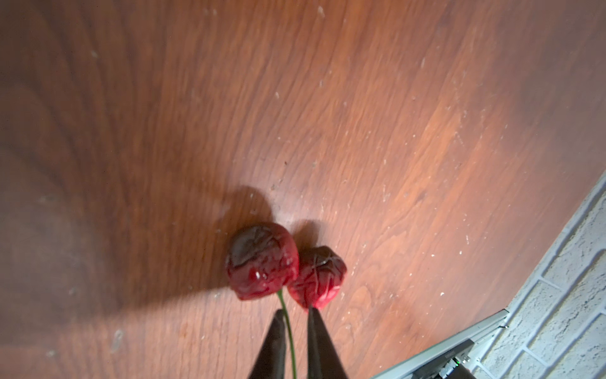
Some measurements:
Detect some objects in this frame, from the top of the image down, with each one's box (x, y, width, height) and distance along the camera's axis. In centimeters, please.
wrinkled red cherry: [225, 223, 74, 77]; 8.4 cm
wrinkled red cherry: [288, 246, 59, 64]; 10.0 cm

